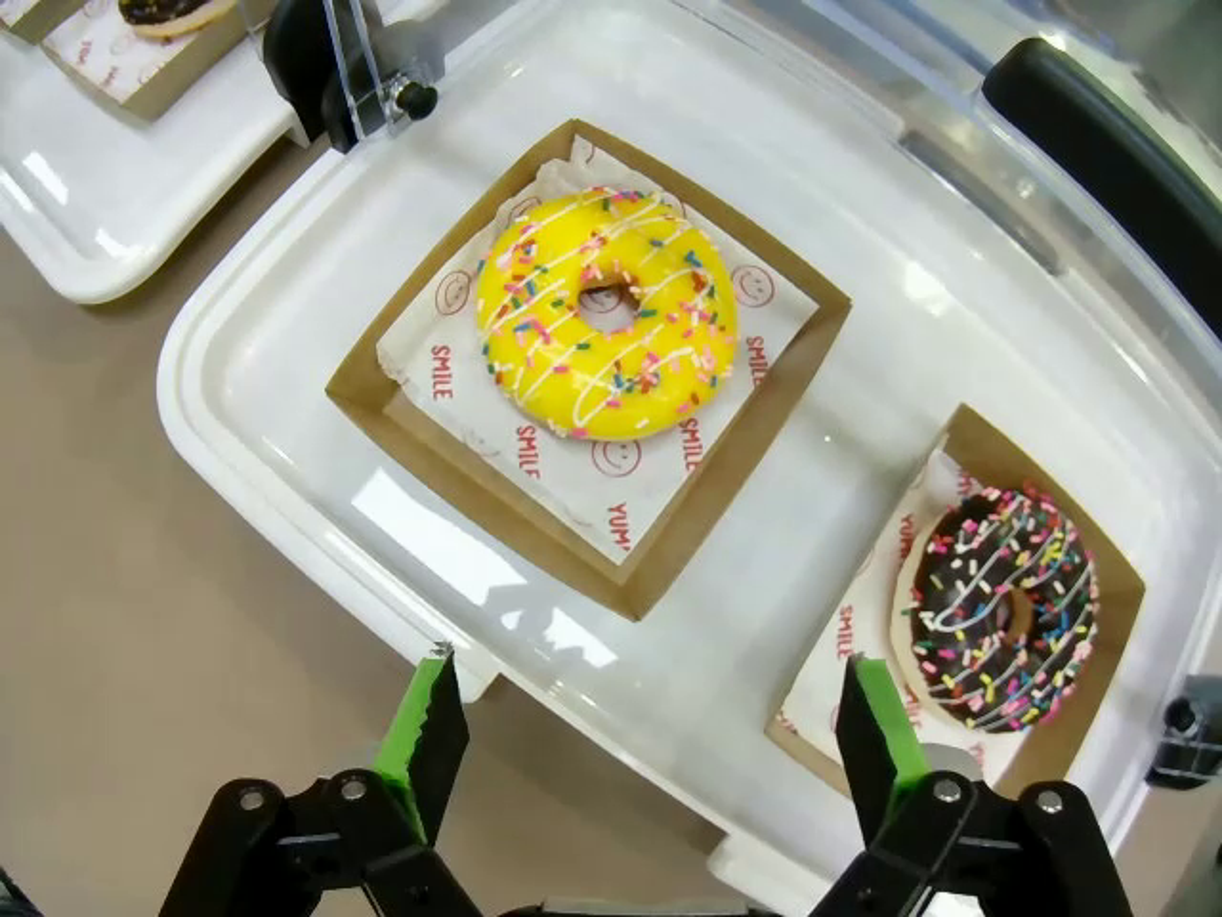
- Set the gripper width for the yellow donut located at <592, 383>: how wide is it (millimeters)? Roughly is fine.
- 88 mm
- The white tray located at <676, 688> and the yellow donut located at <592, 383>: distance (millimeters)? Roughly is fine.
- 111 mm
